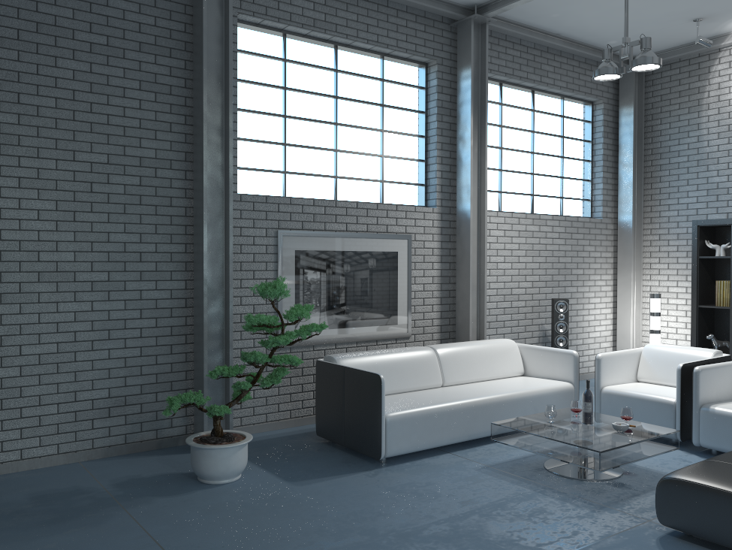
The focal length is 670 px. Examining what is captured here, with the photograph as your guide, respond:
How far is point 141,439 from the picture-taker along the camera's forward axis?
506 centimetres

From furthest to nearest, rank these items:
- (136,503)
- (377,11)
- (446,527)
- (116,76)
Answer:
1. (377,11)
2. (116,76)
3. (136,503)
4. (446,527)

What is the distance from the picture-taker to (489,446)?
17.2 feet

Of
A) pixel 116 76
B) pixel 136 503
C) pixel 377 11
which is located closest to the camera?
pixel 136 503

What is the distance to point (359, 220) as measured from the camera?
6225mm

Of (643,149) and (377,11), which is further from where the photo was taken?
(643,149)

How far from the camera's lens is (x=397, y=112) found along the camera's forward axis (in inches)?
264

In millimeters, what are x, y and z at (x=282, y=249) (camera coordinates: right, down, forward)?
(-718, -223, 5728)

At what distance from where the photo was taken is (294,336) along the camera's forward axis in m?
4.35

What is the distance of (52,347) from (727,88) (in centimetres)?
750

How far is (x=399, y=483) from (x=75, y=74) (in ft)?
11.9

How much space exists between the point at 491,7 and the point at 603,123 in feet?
8.76

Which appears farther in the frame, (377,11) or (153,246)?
(377,11)

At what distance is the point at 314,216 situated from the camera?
5928 millimetres

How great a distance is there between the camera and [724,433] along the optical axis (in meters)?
4.88

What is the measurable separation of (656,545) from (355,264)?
3.51m

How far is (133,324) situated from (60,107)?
1634 mm

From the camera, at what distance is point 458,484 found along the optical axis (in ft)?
14.3

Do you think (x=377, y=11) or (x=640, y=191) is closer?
(x=377, y=11)

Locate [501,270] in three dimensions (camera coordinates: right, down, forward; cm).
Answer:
(149, -5, 736)

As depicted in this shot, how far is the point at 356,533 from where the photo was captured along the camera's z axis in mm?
3546

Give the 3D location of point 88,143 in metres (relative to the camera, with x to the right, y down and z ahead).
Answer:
(-2.00, -0.95, 4.80)

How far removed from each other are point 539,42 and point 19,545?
22.0ft
